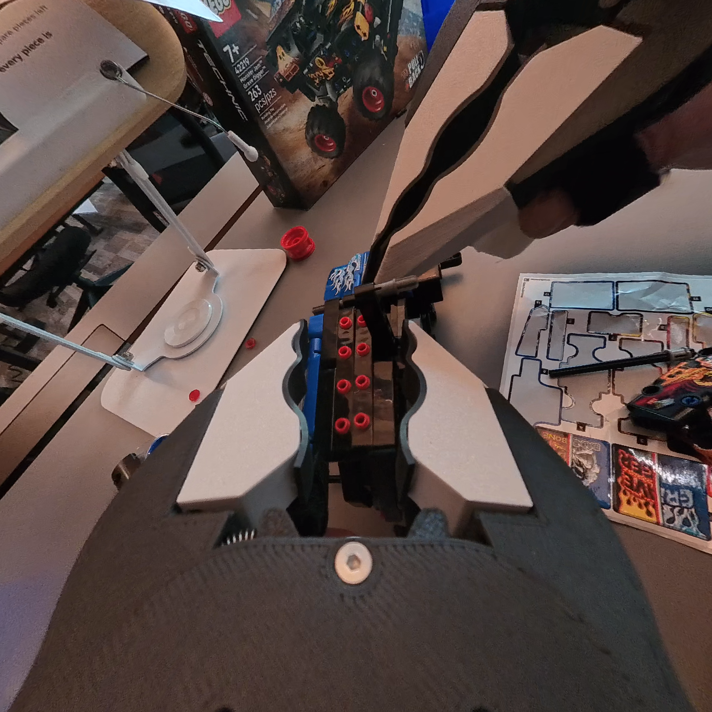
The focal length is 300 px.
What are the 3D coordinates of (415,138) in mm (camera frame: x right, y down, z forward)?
(23, -85, 117)

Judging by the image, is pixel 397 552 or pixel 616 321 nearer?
pixel 397 552

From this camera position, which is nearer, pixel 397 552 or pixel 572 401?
pixel 397 552

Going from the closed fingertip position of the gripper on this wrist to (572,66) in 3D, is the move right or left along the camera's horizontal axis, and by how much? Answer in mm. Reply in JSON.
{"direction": "right", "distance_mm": 60}

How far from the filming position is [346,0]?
290mm

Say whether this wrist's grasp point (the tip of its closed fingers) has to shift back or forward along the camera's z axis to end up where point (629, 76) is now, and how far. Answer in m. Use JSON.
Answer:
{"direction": "back", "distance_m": 0.077}

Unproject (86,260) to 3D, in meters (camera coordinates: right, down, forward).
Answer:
(-1.622, -0.577, 1.796)

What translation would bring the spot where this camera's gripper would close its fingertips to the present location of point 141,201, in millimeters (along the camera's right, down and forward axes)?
(-788, -551, 947)

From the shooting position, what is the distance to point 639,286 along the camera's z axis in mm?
178

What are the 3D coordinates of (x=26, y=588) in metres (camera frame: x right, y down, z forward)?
(-0.269, 0.190, 0.244)

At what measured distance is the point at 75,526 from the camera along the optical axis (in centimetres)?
25.7

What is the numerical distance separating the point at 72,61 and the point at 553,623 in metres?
0.346

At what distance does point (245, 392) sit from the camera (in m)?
0.091

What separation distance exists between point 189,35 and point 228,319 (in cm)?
23.3

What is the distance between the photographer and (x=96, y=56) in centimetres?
19.8

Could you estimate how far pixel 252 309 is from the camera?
305 mm

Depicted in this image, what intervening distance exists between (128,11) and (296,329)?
28.2 cm

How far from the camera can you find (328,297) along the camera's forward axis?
189 millimetres

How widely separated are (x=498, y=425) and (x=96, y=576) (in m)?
0.089

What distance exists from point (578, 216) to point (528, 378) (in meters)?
0.095

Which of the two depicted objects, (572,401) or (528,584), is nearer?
(528,584)

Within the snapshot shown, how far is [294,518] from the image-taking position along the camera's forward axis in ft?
0.312

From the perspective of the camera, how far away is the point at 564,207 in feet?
0.352

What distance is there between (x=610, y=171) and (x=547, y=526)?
111 millimetres

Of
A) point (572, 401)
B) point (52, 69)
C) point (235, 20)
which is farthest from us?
point (235, 20)

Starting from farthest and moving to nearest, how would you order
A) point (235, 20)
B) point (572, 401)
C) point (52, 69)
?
point (235, 20) → point (52, 69) → point (572, 401)

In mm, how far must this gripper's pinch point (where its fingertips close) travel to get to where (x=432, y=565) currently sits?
115
